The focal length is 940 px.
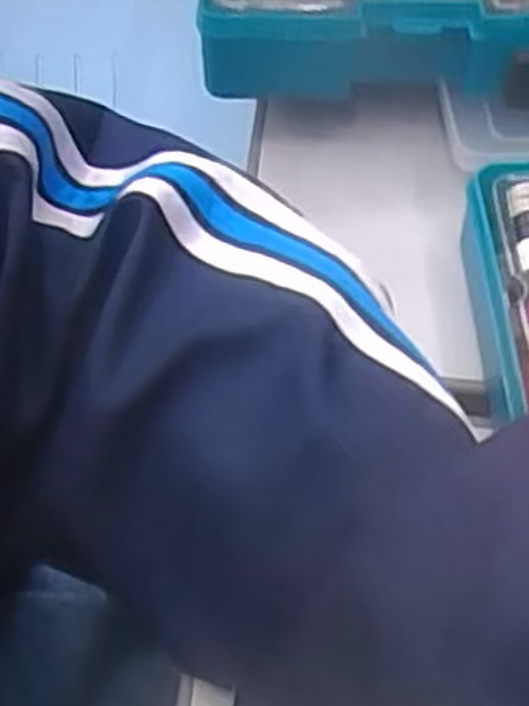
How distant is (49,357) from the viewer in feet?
0.934

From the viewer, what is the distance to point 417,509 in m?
0.238

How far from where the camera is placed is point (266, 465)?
258 millimetres

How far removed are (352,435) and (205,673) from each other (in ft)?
0.294

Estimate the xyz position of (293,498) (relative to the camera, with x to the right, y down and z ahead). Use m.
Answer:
(0.007, 0.039, 0.253)

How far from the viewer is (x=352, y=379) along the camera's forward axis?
0.263 meters

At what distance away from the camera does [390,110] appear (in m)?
0.401

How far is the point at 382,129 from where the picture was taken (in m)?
0.404

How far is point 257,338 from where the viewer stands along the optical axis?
27.0 cm

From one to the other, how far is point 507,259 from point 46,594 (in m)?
0.273

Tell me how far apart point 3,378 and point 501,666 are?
0.162m

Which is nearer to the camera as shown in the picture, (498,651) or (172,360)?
(498,651)

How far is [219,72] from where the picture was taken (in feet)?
1.232

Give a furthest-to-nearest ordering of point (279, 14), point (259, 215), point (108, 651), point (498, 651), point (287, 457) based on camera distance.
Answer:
point (108, 651)
point (279, 14)
point (259, 215)
point (287, 457)
point (498, 651)

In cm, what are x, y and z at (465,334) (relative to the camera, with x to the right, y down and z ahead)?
(8.6, -0.8, 41.0)

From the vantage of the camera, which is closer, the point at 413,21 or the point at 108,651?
the point at 413,21

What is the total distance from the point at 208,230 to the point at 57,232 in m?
0.050

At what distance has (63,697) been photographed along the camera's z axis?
1.379 feet

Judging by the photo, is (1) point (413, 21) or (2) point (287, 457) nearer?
(2) point (287, 457)

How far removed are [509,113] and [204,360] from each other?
183mm

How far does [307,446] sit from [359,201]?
0.179 metres

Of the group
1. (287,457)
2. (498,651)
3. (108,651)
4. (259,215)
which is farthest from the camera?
(108,651)

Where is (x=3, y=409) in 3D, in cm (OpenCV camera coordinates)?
(-7.9, 1.7, 27.9)
